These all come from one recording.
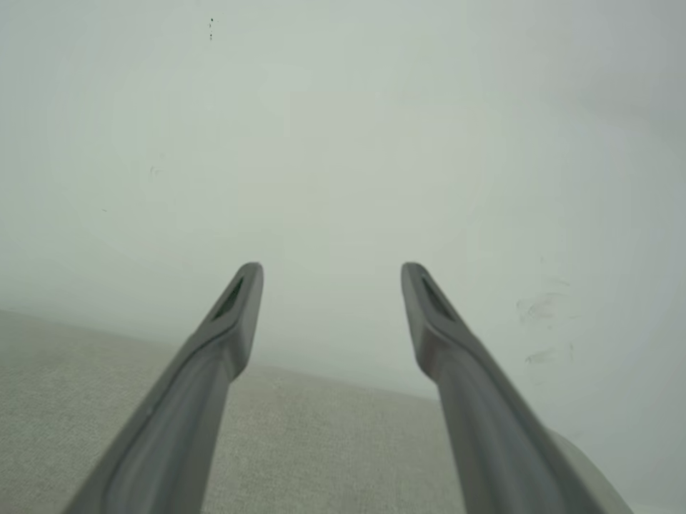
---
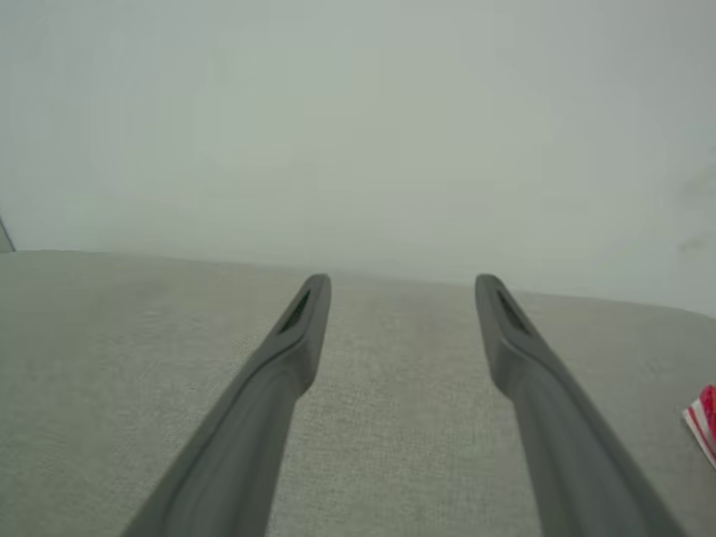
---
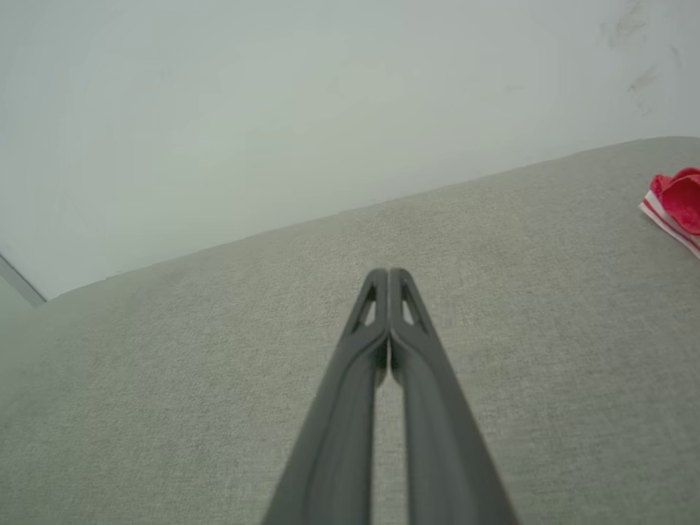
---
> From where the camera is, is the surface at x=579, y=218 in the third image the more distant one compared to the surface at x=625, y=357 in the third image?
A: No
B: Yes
B
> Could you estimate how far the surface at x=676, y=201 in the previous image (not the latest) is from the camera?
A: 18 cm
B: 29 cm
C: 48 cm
C
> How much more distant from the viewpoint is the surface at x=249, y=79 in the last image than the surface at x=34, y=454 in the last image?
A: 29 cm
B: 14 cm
A
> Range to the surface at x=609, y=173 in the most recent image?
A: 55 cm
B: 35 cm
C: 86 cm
B
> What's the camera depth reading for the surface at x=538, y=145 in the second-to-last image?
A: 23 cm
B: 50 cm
B
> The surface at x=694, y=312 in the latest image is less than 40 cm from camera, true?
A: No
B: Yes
B
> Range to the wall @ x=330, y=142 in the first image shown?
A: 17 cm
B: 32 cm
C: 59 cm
C
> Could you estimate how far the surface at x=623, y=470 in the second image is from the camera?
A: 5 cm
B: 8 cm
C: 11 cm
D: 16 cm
A
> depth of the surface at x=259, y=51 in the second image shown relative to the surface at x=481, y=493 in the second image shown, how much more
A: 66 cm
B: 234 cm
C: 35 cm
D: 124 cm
C
